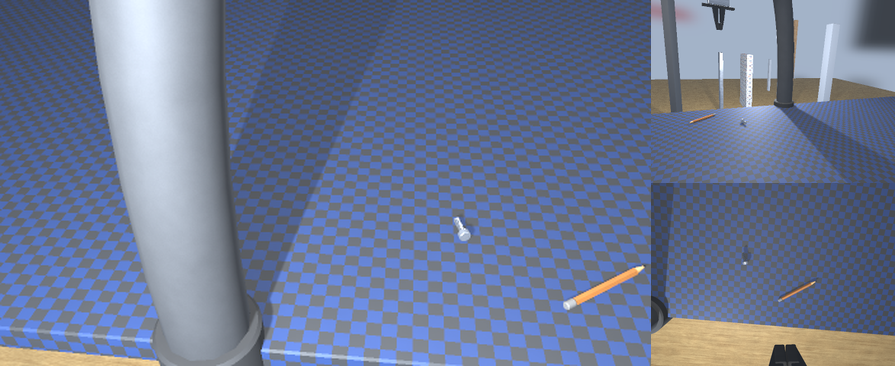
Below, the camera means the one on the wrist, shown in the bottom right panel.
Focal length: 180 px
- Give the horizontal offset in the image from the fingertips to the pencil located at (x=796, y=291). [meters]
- Right 0.049 m
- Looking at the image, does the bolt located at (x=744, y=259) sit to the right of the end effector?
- No
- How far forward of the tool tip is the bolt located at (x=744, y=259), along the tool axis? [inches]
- 10.7 in
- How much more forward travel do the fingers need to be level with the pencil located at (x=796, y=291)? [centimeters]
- 27.0 cm
